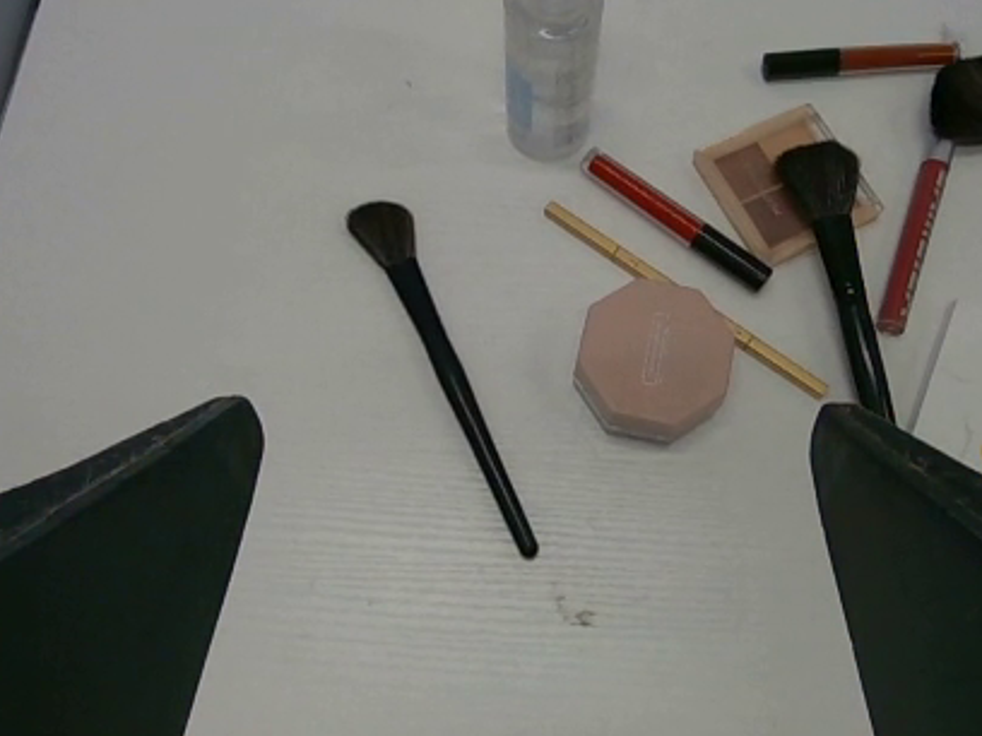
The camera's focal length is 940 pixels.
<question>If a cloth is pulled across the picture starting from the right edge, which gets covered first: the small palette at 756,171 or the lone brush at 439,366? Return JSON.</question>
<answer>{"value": "the small palette"}</answer>
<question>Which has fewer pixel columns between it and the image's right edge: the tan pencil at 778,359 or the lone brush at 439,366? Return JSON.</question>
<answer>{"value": "the tan pencil"}</answer>
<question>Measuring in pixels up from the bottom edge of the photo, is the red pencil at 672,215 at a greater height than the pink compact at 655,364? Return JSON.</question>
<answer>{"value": "yes"}</answer>
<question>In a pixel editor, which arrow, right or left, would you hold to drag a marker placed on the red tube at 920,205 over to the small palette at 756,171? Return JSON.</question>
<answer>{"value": "left"}</answer>
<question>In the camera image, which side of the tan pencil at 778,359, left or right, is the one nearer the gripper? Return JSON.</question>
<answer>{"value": "left"}</answer>
